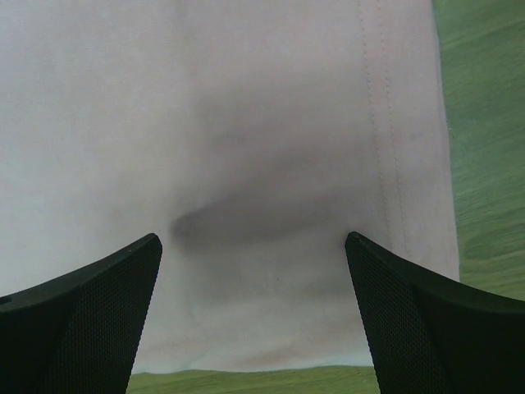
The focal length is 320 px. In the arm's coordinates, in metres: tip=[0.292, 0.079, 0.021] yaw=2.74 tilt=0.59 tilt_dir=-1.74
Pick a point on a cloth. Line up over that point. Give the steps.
Cloth: at (250, 131)
Going straight down, the gripper lands at: (255, 233)
Gap right in the image ≈ 0.000 m
Gap up in the image ≈ 0.050 m
Image right, in the arm's axes = (cos(yaw), sin(yaw)) = (cos(2.74), sin(2.74)) = (-0.920, 0.391)
Image up, in the arm's axes = (-sin(yaw), cos(yaw)) = (-0.391, -0.920)
Move = gap right * image right + gap up * image up = 0.000 * (-0.920, 0.391) + 0.050 * (-0.391, -0.920) = (-0.020, -0.046) m
New position = tip + move = (0.292, 0.079) + (-0.020, -0.046) = (0.272, 0.033) m
Length of the move = sqrt((-0.020)^2 + (-0.046)^2) = 0.050 m
Already lined up (within 0.02 m)? 0.050 >= 0.02, so no
